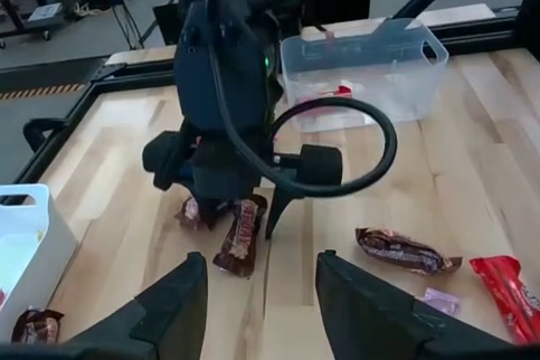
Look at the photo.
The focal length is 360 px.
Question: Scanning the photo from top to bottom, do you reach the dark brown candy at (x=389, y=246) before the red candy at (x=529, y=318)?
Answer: yes

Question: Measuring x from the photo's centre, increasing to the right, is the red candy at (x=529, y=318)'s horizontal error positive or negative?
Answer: positive

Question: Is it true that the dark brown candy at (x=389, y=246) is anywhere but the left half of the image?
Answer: yes

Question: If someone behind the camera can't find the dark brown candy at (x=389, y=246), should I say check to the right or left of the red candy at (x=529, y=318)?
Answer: left

